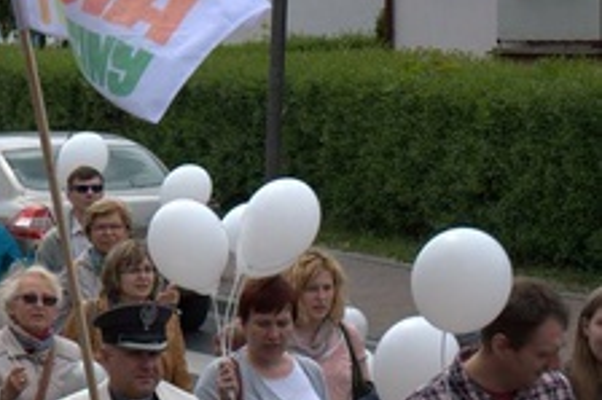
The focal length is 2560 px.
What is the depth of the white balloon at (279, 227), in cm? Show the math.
Edges: (279, 178), (279, 274)
Real span: about 32.7 cm
Span in the image = 274 - 178 = 96 px
Depth = focal length * real span / span in the image = 2560 * 32.7 / 96 = 872.0 cm
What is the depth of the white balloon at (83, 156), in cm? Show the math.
Edges: (56, 157), (109, 157)
Real span: about 30.1 cm
Span in the image = 109 - 56 = 53 px
Depth = focal length * real span / span in the image = 2560 * 30.1 / 53 = 1453.9 cm
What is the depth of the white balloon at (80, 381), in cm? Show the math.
Edges: (64, 385), (106, 374)
Real span: about 16.3 cm
Span in the image = sqrt((106 - 64)^2 + (385 - 374)^2) = 43 px
Depth = focal length * real span / span in the image = 2560 * 16.3 / 43 = 970.4 cm
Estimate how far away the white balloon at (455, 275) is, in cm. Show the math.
Edges: (460, 228), (460, 335)
Real span: about 29.9 cm
Span in the image = 335 - 228 = 107 px
Depth = focal length * real span / span in the image = 2560 * 29.9 / 107 = 715.4 cm
